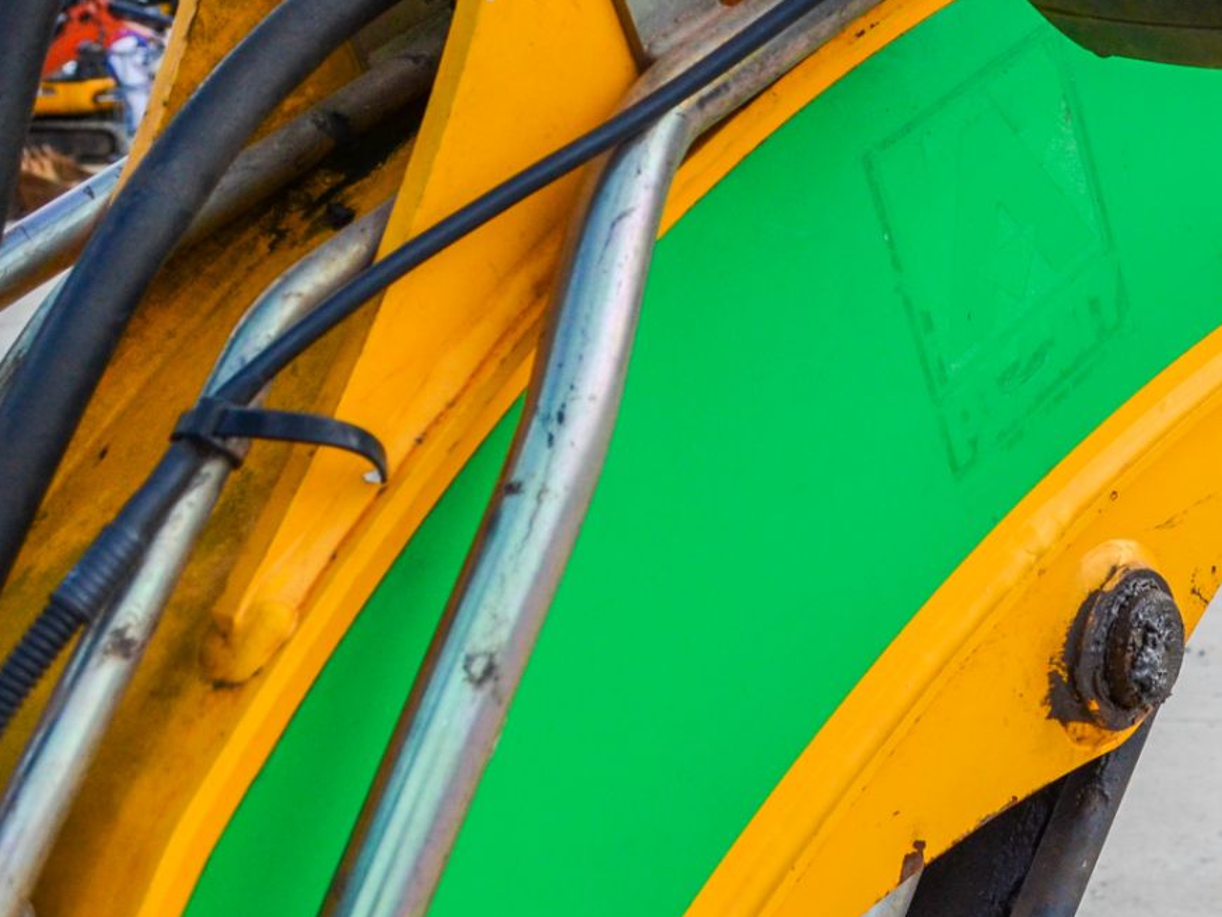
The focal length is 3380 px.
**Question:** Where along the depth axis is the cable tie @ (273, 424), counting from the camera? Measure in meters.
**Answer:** The depth is 0.986 meters.

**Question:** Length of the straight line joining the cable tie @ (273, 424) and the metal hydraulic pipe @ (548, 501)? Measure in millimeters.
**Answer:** About 84 millimeters apart.

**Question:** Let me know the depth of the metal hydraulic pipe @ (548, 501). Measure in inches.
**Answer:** The depth is 38.7 inches.

